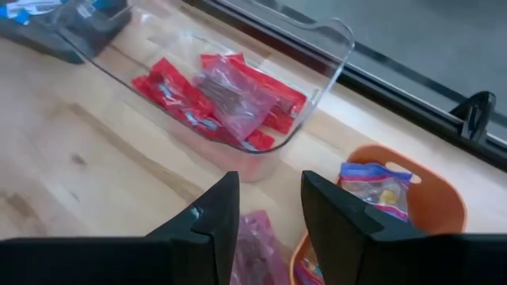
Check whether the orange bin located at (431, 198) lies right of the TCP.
Yep
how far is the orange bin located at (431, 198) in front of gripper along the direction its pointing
10.7 centimeters
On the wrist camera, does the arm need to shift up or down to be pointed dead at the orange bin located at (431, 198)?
Down
